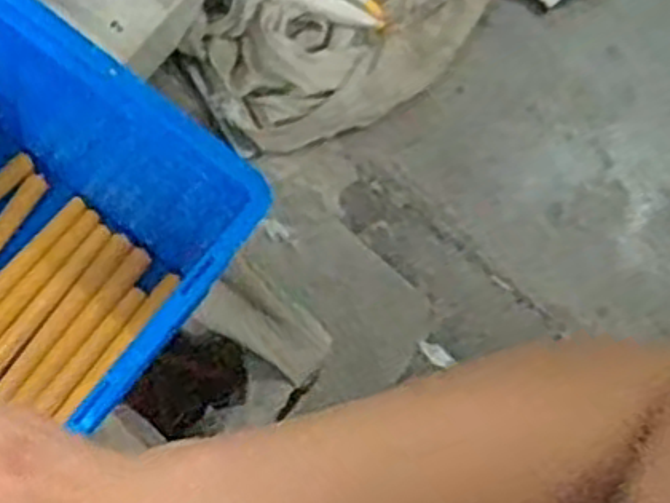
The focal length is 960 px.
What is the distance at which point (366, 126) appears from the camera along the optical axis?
1.55 meters

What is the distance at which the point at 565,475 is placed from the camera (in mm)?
390

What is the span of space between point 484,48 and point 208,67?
0.44m

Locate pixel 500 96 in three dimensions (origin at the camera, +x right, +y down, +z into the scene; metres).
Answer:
(0.234, -0.236, 1.650)

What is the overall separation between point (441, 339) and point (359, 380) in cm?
13.5

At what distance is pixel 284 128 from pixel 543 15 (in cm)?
46.2

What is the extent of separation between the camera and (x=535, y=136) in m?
1.66

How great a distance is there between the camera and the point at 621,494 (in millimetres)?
401

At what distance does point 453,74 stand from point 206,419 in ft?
2.50

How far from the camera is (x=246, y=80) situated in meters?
1.51

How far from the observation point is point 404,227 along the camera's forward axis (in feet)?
5.13

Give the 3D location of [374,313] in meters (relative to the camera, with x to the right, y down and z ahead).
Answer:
(0.048, 0.097, 1.536)

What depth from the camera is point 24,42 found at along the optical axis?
0.70m

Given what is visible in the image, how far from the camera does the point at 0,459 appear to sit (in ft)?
1.03

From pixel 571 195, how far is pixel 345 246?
1.217 ft

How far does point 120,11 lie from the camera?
135.1 cm

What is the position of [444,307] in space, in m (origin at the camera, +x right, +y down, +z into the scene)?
(0.149, 0.087, 1.551)
